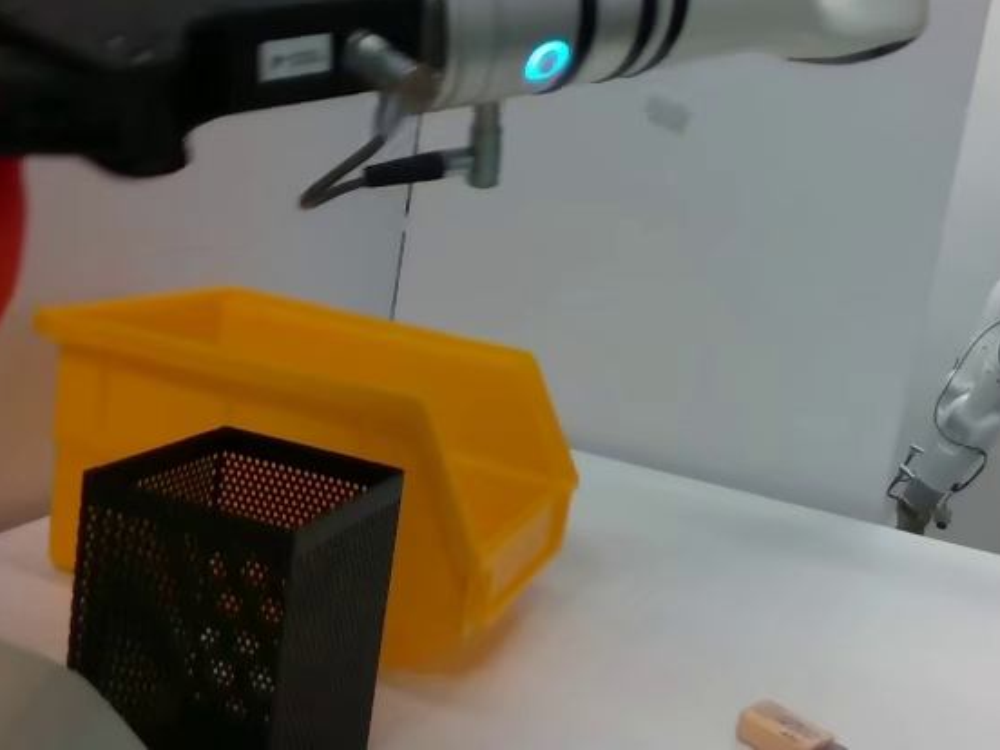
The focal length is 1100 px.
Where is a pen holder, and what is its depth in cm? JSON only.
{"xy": [238, 607], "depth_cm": 31.0}
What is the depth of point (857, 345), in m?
0.791
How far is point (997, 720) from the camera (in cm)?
50.5
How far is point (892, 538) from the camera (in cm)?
74.9
